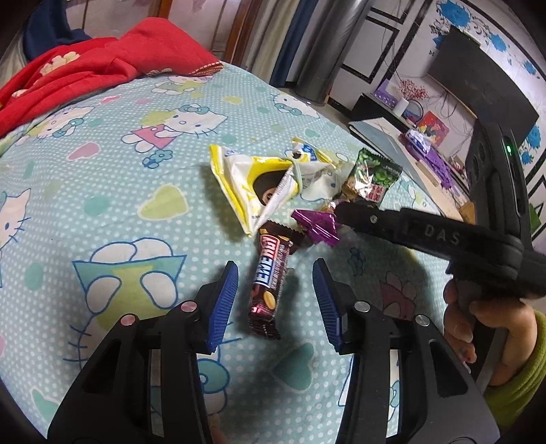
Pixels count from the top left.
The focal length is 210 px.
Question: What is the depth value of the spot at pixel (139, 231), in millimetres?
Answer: 117 millimetres

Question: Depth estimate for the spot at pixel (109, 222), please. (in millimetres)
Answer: 112 millimetres

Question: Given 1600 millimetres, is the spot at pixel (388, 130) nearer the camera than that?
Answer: yes

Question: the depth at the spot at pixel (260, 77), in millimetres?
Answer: 1657 millimetres

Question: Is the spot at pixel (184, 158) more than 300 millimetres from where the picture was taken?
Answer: no

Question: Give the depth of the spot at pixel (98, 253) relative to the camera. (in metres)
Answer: 0.096 metres

